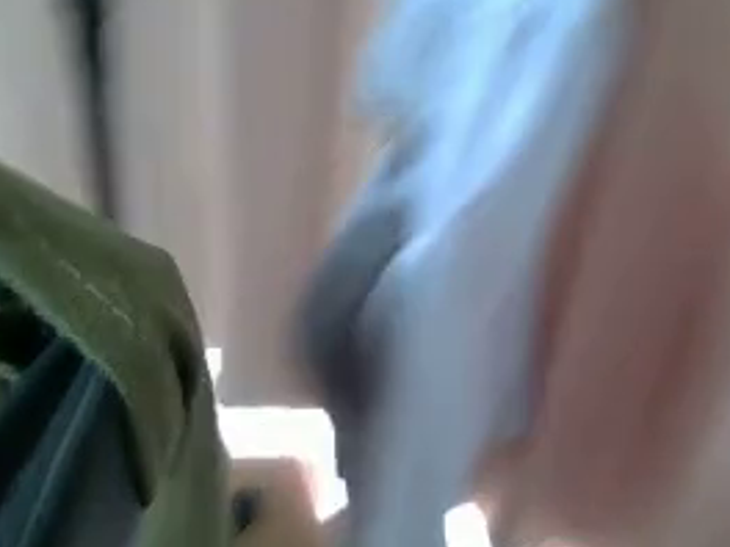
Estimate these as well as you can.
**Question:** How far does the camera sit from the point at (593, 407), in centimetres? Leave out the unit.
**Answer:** 92.3

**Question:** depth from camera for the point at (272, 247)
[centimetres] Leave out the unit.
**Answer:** 106.4

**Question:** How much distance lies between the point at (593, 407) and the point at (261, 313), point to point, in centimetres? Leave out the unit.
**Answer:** 44.8

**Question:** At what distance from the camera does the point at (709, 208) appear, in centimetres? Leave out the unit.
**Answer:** 72.1

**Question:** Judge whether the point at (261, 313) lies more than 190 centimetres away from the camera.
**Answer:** no

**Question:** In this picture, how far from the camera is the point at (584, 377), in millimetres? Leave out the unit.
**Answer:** 908

